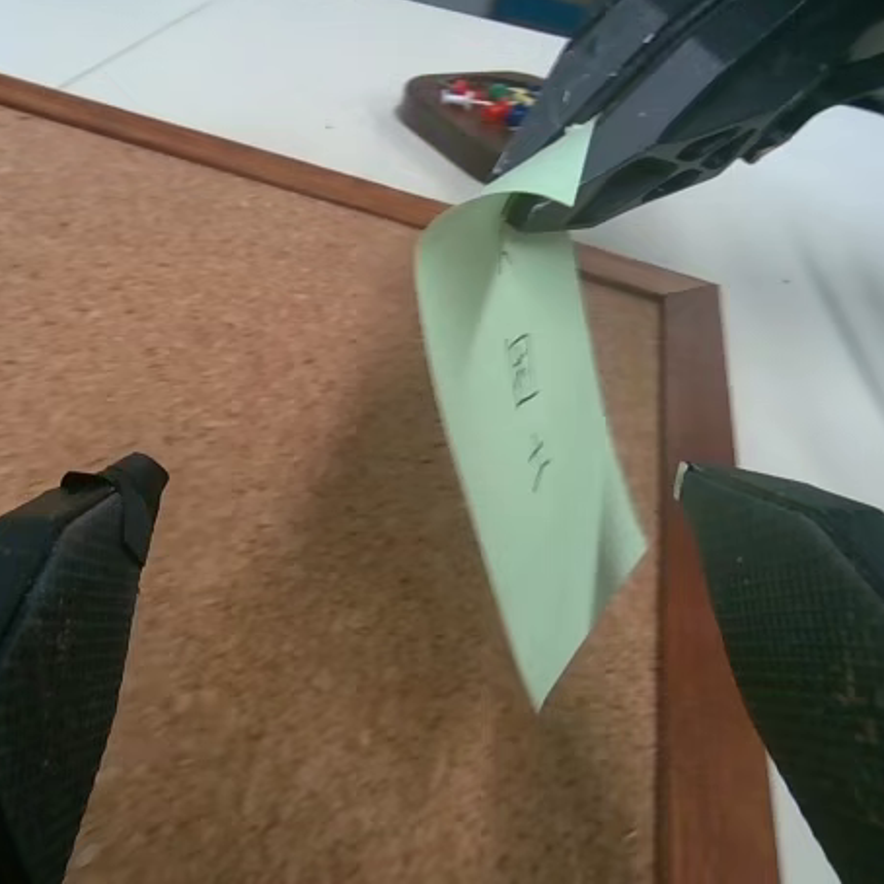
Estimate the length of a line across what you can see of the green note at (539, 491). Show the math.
Real size ~ 7.0 cm
Edge pixels: (500, 179), (562, 668)
Apparent size = sqrt((562 - 500)**2 + (668 - 179)**2) = 493 px
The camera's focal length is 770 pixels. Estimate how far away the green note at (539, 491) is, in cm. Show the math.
Depth = focal length * real size / apparent size = 770 * 7.0 / 493 = 10.9 cm
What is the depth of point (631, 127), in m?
0.104
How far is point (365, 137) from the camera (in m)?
0.315
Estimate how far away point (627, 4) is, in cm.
10.7
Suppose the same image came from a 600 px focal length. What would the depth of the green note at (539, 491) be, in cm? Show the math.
Depth = focal length * real size / apparent size = 600 * 7.0 / 493 = 8.5 cm
